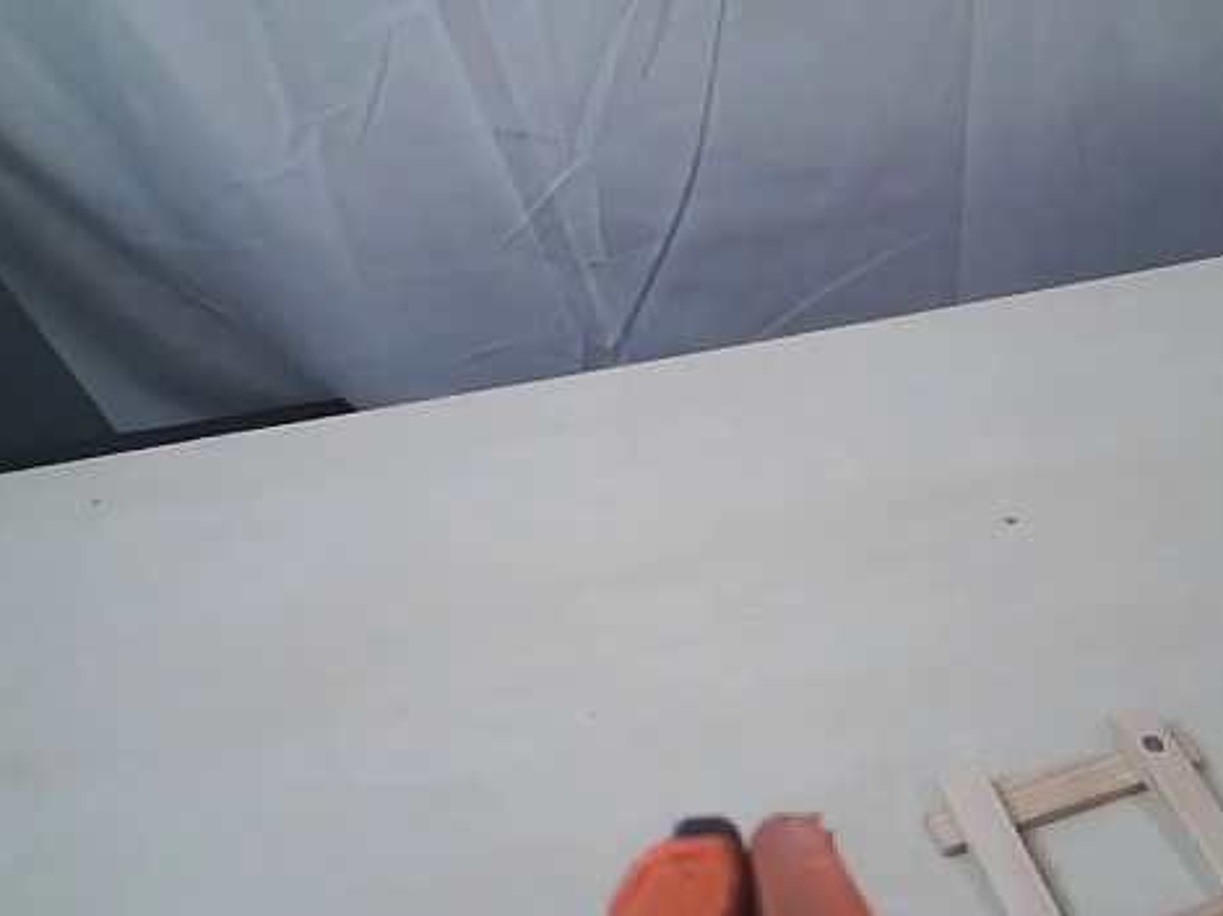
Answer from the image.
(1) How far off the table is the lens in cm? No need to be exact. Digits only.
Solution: 40
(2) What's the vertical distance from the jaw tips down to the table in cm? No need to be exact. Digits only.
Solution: 30
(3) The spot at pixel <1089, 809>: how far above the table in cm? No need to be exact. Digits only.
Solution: 0
